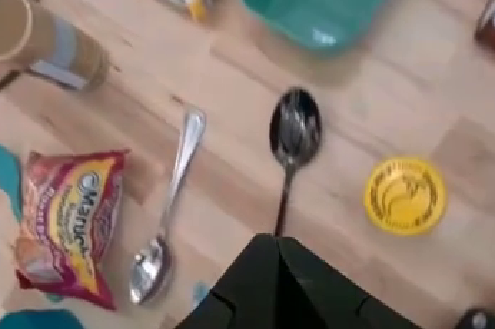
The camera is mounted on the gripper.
Operator: To pass between the red ramen packet near (67,221) and the yellow-lidded jar without going around either, which side of the yellow-lidded jar should the fingers skim past, left or right?
Robot: Left.
Operator: Moving sideways at a steady speed, the yellow-lidded jar would exit the picture slowest by heading which way, right or left?
Robot: Left.
